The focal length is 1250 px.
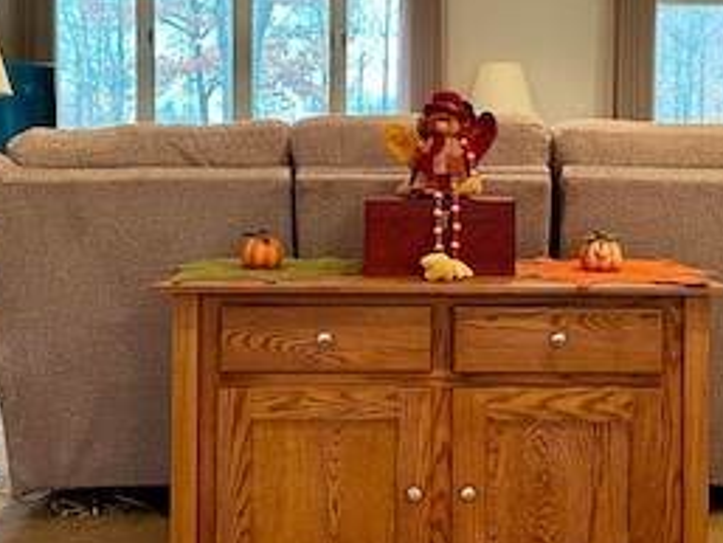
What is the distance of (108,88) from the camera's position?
8.21 metres

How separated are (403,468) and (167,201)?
0.98 meters

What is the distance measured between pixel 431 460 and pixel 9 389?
1.26m

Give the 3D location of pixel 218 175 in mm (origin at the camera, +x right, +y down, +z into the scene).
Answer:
(-344, -234, 3038)

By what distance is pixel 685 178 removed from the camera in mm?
2994

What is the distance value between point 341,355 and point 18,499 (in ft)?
4.52

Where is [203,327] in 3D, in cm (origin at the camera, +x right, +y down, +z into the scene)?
(-30, 10, 243)

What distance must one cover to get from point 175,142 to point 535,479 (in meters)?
1.27

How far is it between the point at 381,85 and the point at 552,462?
6.01 meters

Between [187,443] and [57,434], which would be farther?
[57,434]

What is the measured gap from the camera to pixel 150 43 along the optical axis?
8.16m

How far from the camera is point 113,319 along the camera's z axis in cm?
311

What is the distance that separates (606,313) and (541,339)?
5.3 inches

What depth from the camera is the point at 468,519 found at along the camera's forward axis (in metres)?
2.44

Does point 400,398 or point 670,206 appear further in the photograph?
point 670,206

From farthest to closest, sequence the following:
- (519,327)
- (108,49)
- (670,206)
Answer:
1. (108,49)
2. (670,206)
3. (519,327)

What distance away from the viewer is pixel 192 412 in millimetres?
2426

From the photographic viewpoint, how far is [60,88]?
8183 millimetres

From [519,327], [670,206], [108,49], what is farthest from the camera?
[108,49]

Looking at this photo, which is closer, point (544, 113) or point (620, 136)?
point (620, 136)

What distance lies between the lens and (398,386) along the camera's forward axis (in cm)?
243

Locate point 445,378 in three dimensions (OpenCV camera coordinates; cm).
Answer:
(17, 20, 243)

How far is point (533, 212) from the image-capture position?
3.02m
